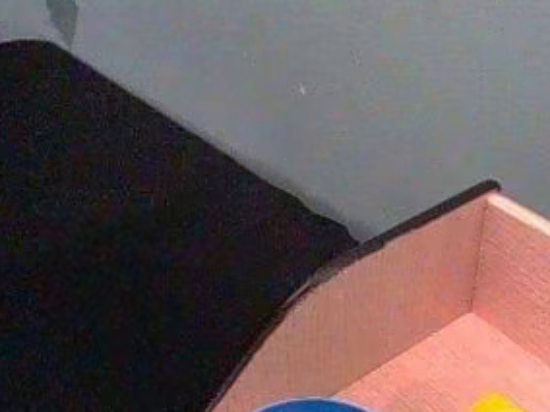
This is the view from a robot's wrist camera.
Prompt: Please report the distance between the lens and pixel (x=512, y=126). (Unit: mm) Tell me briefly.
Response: Depth: 351 mm.

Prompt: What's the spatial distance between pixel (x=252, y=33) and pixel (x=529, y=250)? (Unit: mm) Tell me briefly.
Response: Just about 283 mm.

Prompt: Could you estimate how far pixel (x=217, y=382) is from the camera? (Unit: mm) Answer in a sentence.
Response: It's roughly 383 mm from the lens.

